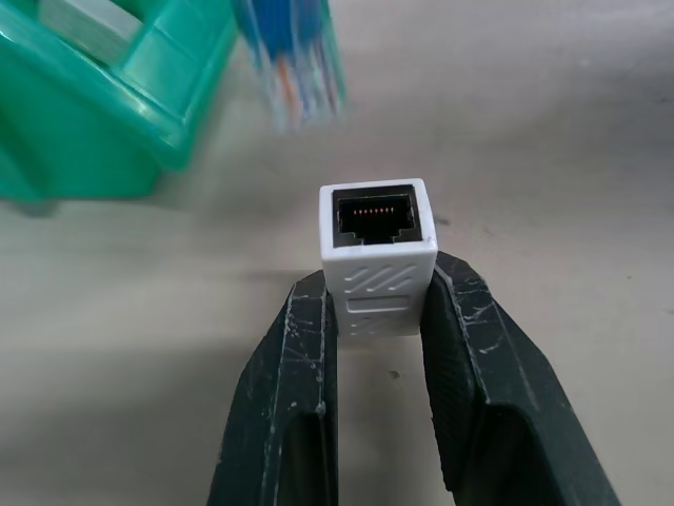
Prompt: Quick one: depth of the white coupler at pixel (x=376, y=250), in centimeters?
Response: The depth of the white coupler at pixel (x=376, y=250) is 7.6 centimeters.

Prompt: is the point at (x=138, y=236) nearer to camera compared to the point at (x=575, y=41)
Response: Yes.

Prompt: How much extra depth does the point at (x=439, y=74) have over the point at (x=243, y=160), in centimeters?
Response: The point at (x=439, y=74) is farther from the camera than the point at (x=243, y=160) by 2.4 centimeters.

Prompt: Identify the one closer to the camera: the point at (x=101, y=192) or the point at (x=3, y=82).
Response: Of the point at (x=3, y=82) and the point at (x=101, y=192), the one nearer the lens is the point at (x=3, y=82).

Prompt: distance camera the point at (x=162, y=279)
In centimeters, please.
Response: The range from the camera to the point at (x=162, y=279) is 12.1 centimeters.

